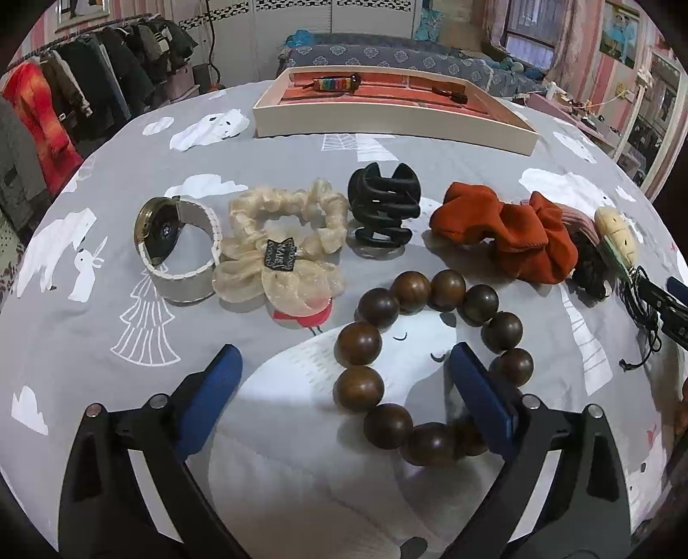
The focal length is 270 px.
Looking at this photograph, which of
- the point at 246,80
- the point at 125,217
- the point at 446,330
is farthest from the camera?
the point at 246,80

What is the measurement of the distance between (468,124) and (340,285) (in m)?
0.237

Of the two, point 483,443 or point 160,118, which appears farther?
point 160,118

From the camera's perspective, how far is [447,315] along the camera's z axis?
13.0 centimetres

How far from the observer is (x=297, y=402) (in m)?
0.105

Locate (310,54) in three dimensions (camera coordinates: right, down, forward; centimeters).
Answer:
(-18.1, -119.0, 107.2)

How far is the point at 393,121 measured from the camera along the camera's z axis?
237 mm

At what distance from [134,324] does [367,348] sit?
0.136 metres

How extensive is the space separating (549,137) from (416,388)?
47.1 cm

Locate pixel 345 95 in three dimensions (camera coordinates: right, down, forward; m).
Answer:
(0.003, -0.262, 0.327)

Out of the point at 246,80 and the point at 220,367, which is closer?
the point at 220,367

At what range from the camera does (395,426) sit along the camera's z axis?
86mm

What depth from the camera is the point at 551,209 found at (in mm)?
135

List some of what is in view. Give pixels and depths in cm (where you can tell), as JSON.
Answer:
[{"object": "cream scrunchie", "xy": [284, 245], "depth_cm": 13.2}, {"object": "watch", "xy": [181, 247], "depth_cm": 15.6}, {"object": "orange scrunchie", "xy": [508, 232], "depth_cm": 10.8}, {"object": "brown wooden bead bracelet", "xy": [430, 357]}, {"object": "clothes rack", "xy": [65, 99]}, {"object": "jewelry tray", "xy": [387, 121], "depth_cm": 23.6}]

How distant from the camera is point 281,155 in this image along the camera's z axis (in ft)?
0.726

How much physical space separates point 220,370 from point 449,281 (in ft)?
0.364

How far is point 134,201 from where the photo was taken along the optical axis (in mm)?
190

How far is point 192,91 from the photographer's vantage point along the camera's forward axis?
2.022 metres
